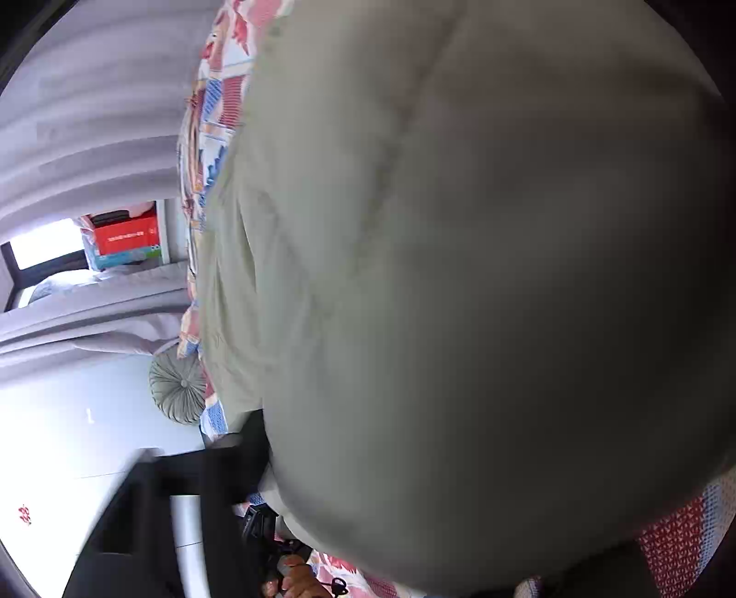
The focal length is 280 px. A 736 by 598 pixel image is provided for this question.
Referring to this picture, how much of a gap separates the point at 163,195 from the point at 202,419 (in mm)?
867

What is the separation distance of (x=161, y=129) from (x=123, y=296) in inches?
28.40

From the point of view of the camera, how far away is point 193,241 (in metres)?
0.67

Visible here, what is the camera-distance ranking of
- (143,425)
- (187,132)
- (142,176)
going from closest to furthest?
1. (187,132)
2. (142,176)
3. (143,425)

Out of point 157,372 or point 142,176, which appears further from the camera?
point 157,372

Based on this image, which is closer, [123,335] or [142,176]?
[142,176]

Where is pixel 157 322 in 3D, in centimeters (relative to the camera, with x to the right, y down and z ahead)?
(-86.8, 3.3, 98.9)

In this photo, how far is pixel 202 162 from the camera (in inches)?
20.13

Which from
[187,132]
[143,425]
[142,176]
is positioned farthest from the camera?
[143,425]

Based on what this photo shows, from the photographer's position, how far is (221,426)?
72.8cm

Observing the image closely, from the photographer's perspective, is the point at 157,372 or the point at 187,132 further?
the point at 157,372

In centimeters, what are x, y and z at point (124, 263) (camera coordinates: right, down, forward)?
(-119.9, -26.3, 105.9)

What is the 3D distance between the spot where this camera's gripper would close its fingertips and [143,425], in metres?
1.32

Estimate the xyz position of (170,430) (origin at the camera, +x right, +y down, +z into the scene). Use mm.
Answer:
(-824, 504, 959)

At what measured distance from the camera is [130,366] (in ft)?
3.31

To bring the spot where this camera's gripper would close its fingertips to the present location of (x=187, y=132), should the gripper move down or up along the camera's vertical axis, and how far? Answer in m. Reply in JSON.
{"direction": "up", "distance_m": 0.505}

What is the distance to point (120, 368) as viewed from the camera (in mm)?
984

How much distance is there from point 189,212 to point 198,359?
0.65 meters

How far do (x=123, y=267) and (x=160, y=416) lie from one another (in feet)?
2.54

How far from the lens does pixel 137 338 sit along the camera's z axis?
0.96 m

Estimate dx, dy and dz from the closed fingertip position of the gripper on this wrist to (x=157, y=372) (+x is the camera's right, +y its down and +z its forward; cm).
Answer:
(-87.6, 21.1, 85.2)

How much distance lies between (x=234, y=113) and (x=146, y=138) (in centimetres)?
54.1

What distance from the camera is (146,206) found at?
88.4 cm

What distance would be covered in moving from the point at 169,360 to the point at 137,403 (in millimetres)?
288

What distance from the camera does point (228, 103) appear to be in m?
0.33

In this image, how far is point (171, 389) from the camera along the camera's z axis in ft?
3.23
